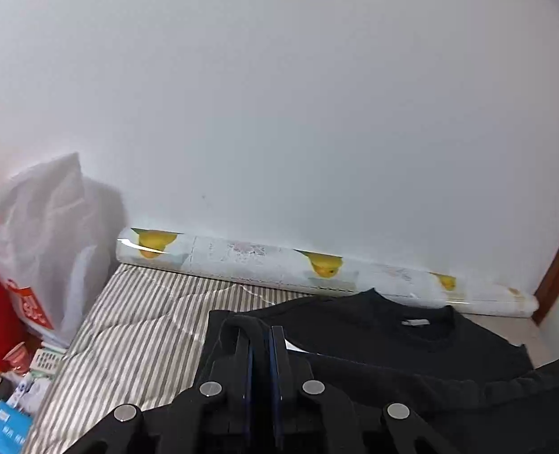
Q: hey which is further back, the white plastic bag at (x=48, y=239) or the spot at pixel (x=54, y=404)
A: white plastic bag at (x=48, y=239)
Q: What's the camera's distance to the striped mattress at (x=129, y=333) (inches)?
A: 10.2
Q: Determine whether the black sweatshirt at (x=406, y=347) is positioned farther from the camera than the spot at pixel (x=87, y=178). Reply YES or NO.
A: NO
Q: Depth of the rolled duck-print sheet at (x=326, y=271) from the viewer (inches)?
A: 15.8
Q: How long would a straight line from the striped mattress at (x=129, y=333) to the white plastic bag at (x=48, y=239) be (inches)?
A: 8.2
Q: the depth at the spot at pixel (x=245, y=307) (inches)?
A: 13.4
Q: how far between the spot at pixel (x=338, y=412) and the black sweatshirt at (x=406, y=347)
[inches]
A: 12.7
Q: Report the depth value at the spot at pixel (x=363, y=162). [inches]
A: 16.3
